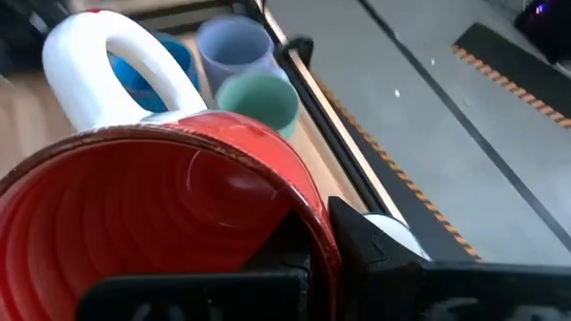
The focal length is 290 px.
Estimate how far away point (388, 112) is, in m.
1.61
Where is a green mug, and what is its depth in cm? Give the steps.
Location: (256, 94)
Opposite edges: (225, 81), (298, 114)
Apparent size = √((298 - 225)² + (114 - 81)²) = 80 px
True size ≈ 8.7 cm
Distance from the camera = focal length · true size / apparent size = 290 · 8.7 / 80 = 31.5 cm
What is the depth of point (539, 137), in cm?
170.0
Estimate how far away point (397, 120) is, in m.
1.60
